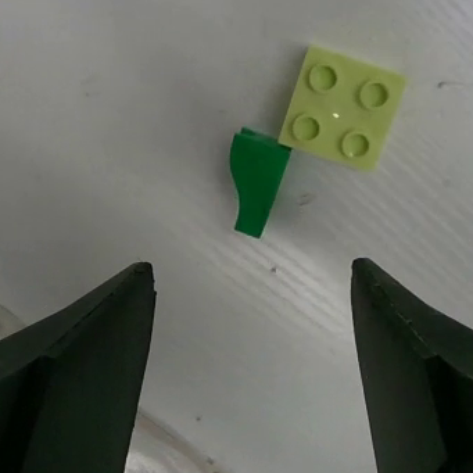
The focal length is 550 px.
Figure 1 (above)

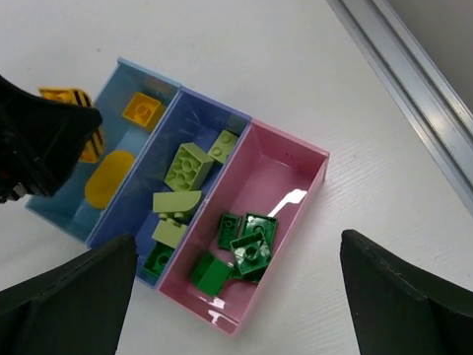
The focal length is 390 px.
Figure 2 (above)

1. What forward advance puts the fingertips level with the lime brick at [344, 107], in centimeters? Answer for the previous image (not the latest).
4.9 cm
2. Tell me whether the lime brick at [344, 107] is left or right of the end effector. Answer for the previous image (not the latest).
Right
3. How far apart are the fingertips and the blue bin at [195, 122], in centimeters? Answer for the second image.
27.7 cm
